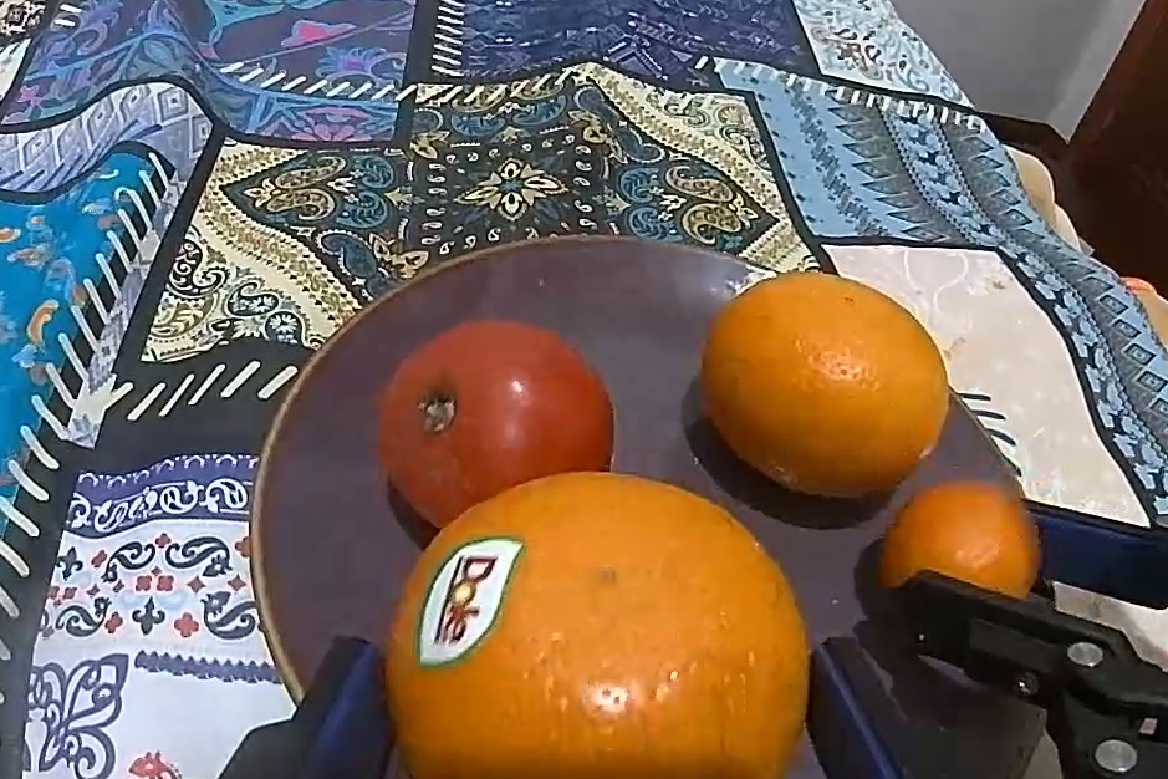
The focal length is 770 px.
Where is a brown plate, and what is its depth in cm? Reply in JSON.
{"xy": [333, 535], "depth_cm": 15.1}
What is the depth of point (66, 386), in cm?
16.4
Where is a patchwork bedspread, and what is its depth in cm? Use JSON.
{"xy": [616, 70], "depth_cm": 31.5}
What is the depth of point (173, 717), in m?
0.127
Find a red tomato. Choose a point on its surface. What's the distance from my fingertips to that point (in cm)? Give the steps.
Where the fingertips would meet: at (601, 652), depth ≈ 13.1 cm
Red tomato: at (491, 407), depth ≈ 14.0 cm
Ahead = object depth - fingertip depth = 14.0 - 13.1 = 0.9 cm
Right of the fingertips ≈ -2.0 cm
Down from the fingertips ≈ -4.3 cm
Total distance = √(ahead² + right² + down²) = √(0.9² + (-2.0)² + (-4.3)²) = 4.8 cm
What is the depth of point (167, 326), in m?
0.195
